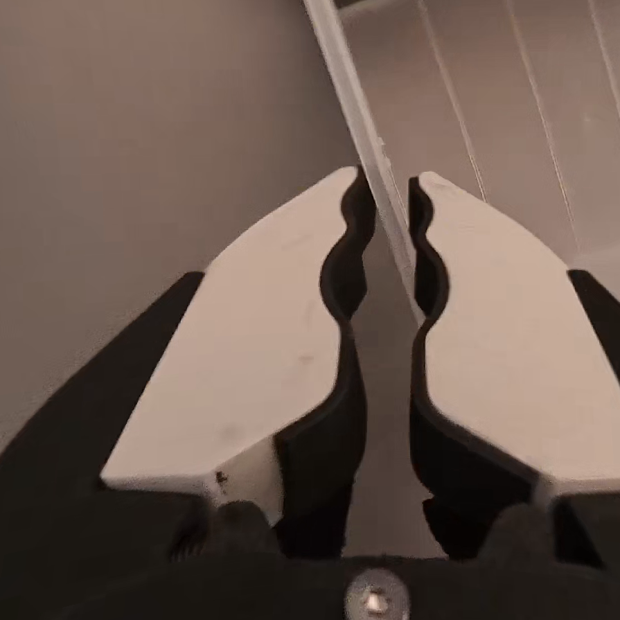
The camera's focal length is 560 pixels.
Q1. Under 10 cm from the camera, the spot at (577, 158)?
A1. no

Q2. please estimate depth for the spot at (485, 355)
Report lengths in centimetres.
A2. 7.8

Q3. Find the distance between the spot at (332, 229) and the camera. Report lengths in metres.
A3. 0.105

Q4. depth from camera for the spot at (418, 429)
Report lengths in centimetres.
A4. 7.5

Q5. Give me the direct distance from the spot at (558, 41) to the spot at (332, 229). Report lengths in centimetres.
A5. 16.7

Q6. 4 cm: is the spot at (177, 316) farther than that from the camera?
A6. yes

